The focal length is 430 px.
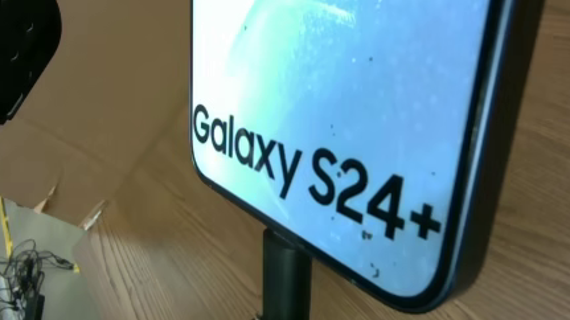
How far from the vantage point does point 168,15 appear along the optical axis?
843mm

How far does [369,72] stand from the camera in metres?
0.060

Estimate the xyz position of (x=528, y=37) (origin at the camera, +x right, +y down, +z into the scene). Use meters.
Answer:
(0.029, -0.014, 0.051)

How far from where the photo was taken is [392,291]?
6.0 centimetres

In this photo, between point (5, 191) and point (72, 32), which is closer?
point (72, 32)

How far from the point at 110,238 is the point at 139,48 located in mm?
379

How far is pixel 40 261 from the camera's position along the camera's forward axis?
8.852 feet

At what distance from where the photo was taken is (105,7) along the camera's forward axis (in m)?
0.778

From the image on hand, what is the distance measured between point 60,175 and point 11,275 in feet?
7.995

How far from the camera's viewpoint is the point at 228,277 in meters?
0.647

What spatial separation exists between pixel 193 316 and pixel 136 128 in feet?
1.411

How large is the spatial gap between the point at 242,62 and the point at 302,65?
0.053ft

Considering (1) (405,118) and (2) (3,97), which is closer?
(1) (405,118)

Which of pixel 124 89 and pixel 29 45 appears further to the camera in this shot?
pixel 124 89

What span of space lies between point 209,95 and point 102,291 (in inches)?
32.27

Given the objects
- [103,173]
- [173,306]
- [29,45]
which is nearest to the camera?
[29,45]

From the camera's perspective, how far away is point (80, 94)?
0.817 meters

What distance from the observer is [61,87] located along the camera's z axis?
31.26 inches

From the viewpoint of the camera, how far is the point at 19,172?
816 millimetres

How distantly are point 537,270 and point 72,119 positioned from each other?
2.613ft

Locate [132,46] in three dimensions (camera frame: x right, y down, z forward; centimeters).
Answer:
(-28.7, -21.3, 83.1)

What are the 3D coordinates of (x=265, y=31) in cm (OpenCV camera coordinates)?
(-0.3, -2.2, 7.6)

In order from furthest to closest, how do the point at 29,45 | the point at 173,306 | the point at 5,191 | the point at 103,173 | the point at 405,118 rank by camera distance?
the point at 103,173, the point at 5,191, the point at 173,306, the point at 29,45, the point at 405,118
